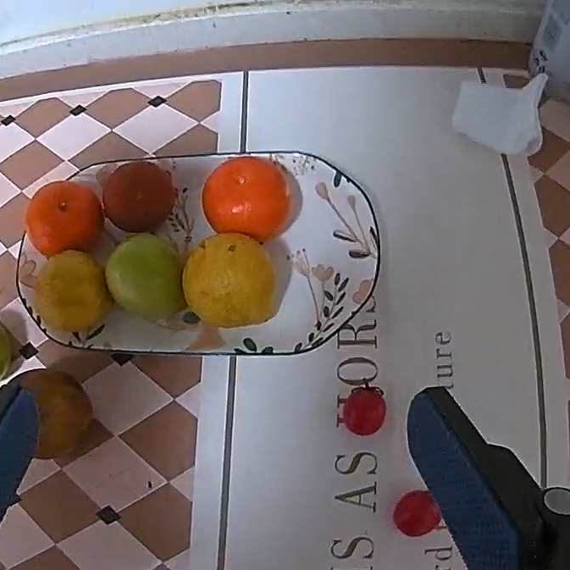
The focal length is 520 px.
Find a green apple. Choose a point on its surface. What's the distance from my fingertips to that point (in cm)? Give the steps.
Where the fingertips would meet: at (225, 394), depth ≈ 12.9 cm
Green apple: at (141, 268), depth ≈ 35.3 cm
Forward = object depth − fingertip depth = 35.3 − 12.9 = 22.4 cm
Right of the fingertips ≈ -5.5 cm
Down from the fingertips ≈ -2.4 cm
Straight-line distance = √(forward² + right² + down²) = √(22.4² + (-5.5)² + (-2.4)²) = 23.2 cm
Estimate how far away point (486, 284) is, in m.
0.362
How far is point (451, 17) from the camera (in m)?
0.436
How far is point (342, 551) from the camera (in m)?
0.305
